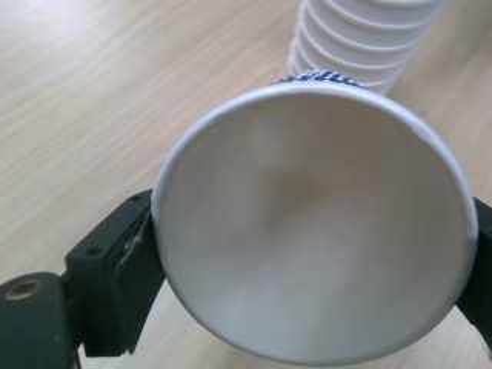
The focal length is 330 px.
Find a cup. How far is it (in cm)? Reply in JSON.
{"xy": [315, 219], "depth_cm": 11.6}
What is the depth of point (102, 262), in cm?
6.2
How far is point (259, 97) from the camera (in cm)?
6.6
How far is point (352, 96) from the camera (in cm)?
6.4
